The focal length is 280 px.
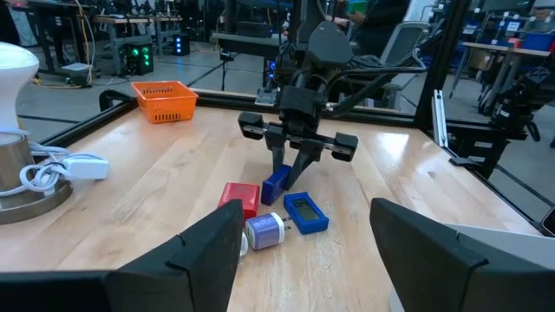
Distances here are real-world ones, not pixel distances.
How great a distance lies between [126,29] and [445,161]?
4930mm

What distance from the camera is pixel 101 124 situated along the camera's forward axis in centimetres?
56.4

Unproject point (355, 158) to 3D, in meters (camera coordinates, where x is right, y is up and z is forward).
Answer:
(0.147, 0.002, 0.547)

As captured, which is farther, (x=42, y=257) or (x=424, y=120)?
(x=424, y=120)

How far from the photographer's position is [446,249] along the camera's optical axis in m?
0.07

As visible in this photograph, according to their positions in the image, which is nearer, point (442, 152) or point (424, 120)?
point (442, 152)

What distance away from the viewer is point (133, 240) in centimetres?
30.3

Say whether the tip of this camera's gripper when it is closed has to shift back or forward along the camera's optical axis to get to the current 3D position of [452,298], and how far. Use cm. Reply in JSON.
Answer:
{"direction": "back", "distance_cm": 4.7}

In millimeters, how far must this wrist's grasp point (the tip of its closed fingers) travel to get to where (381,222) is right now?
29

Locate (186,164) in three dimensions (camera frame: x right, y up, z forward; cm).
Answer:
(-15.3, -0.9, 46.2)

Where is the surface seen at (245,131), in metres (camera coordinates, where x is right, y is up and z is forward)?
(-0.056, 0.046, 0.465)

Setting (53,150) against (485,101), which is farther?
(485,101)

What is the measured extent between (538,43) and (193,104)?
450.0 cm

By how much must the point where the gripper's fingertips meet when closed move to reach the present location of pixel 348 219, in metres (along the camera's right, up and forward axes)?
(0.080, -0.061, 0.261)

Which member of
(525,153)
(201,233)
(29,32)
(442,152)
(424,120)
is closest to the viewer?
(201,233)

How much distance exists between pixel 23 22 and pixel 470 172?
16.849 feet

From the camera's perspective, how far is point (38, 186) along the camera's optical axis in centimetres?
30.8

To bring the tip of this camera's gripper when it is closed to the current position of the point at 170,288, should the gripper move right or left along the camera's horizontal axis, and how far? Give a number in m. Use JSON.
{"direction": "left", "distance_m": 0.030}

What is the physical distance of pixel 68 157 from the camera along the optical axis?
13.92 inches

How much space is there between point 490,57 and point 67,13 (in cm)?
592.1

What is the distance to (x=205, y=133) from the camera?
0.58 m

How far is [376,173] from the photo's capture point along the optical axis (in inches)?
19.63

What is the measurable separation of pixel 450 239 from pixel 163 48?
5505 millimetres

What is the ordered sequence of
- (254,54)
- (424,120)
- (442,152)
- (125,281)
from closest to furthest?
1. (125,281)
2. (442,152)
3. (424,120)
4. (254,54)

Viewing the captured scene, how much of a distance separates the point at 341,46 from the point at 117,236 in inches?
14.37

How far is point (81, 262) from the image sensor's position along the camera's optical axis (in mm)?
272

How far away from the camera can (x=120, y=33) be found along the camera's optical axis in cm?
419.8
